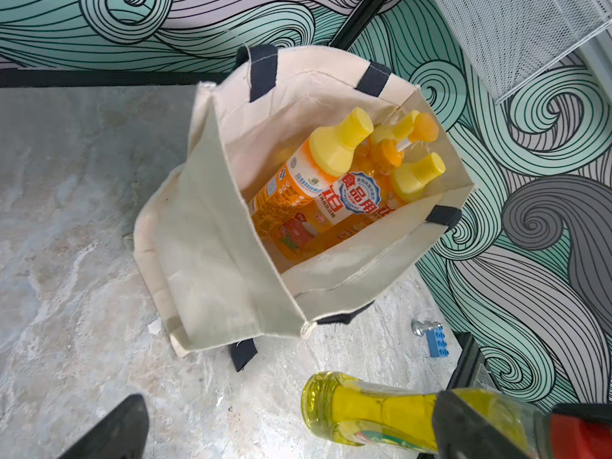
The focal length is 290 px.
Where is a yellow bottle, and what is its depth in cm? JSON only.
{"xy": [319, 162], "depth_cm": 30.6}
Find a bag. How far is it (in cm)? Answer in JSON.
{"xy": [222, 294], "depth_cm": 23.3}
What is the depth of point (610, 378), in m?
0.57
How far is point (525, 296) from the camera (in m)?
0.63
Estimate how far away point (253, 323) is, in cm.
21.4
